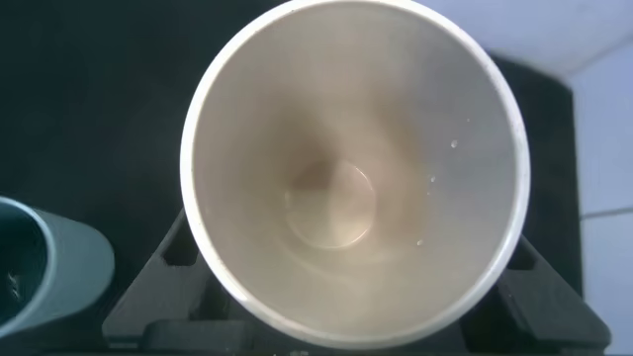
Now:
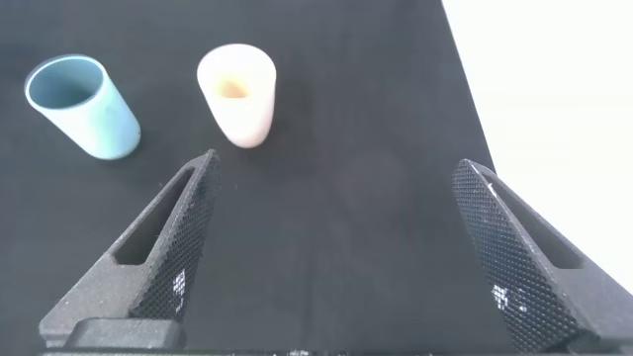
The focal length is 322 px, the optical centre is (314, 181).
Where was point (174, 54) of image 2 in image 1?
hidden
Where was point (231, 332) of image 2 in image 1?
out of view
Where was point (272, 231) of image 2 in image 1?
out of view
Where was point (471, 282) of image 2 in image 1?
out of view
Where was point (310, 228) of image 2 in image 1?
out of view
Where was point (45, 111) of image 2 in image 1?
out of view
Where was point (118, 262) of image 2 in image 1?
on the gripper
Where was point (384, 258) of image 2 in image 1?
out of view
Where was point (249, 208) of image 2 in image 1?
out of view
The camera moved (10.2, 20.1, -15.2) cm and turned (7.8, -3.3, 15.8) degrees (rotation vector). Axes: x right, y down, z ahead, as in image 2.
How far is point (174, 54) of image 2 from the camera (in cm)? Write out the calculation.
Same point in image 1: hidden, so can't triangulate
Depth: about 46.5 cm
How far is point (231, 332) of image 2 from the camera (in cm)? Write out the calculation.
Same point in image 1: out of view, so can't triangulate
Depth: about 31.0 cm
